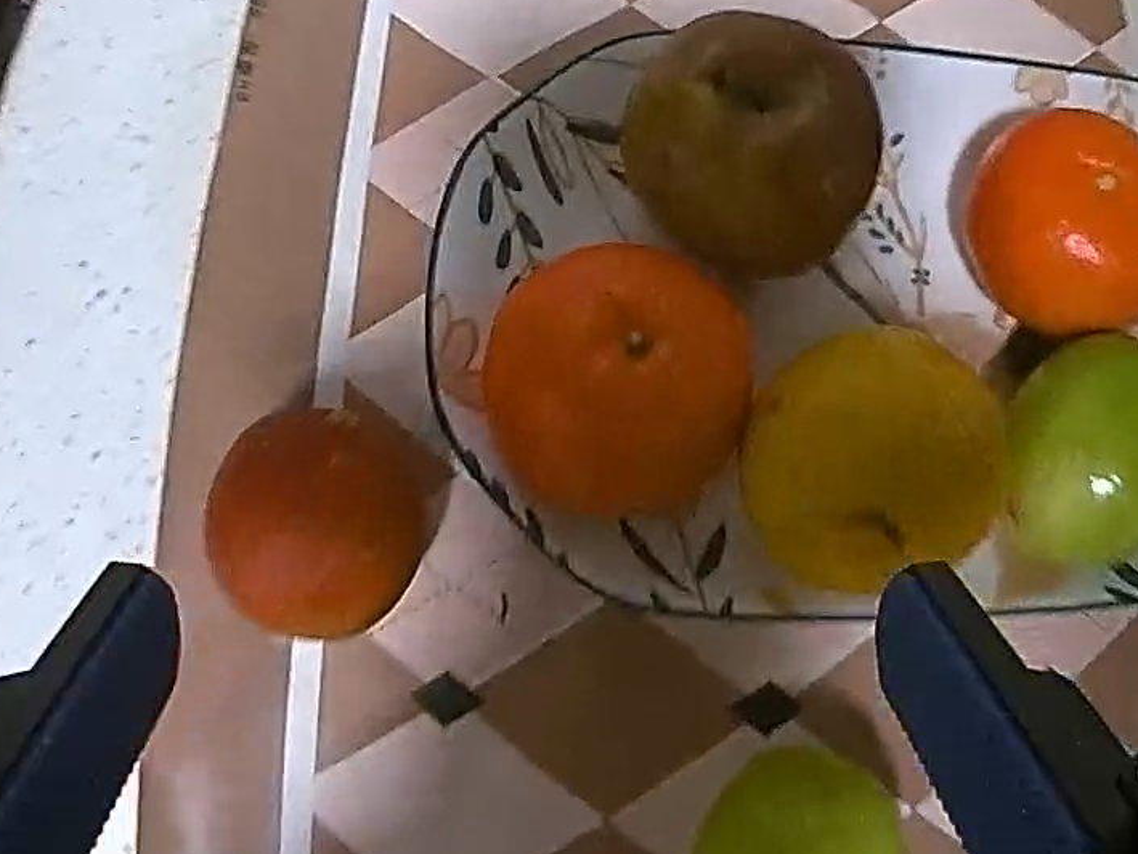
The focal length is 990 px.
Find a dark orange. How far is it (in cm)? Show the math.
Location: (321, 519)
Edge pixels: (226, 455), (412, 578)
Span in the image = sqrt((412 - 226)^2 + (578 - 455)^2) = 223 px
Actual span: about 5.2 cm
Distance = focal length * actual span / span in the image = 990 * 5.2 / 223 = 23.1 cm
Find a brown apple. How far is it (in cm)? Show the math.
Location: (750, 142)
Edge pixels: (643, 66), (861, 214)
Span in the image = sqrt((861 - 643)^2 + (214 - 66)^2) = 263 px
Actual span: about 6.3 cm
Distance = focal length * actual span / span in the image = 990 * 6.3 / 263 = 23.7 cm
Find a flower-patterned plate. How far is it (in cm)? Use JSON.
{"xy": [934, 111], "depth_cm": 27.2}
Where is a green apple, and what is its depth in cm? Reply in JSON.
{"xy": [1105, 443], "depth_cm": 19.8}
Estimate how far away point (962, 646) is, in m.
0.093
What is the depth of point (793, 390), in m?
0.205
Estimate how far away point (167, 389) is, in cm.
27.1
